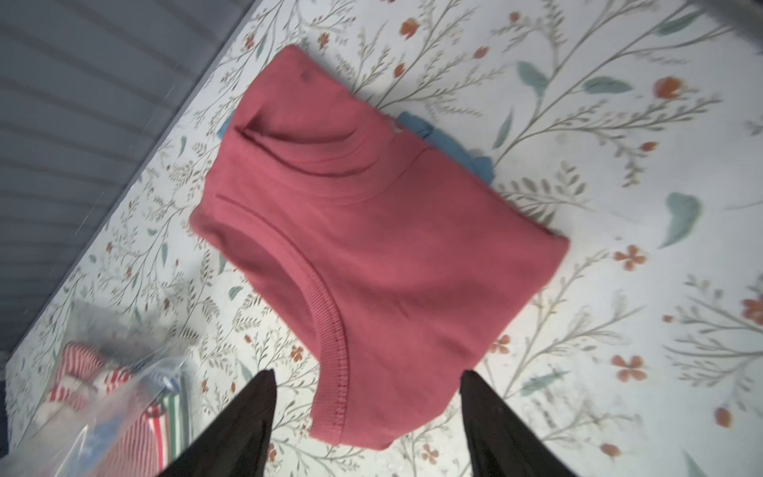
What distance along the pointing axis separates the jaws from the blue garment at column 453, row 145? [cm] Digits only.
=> 13.9
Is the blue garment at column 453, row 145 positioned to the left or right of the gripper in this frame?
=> right
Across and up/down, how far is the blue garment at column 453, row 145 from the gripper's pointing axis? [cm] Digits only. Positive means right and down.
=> 5.9, -5.5
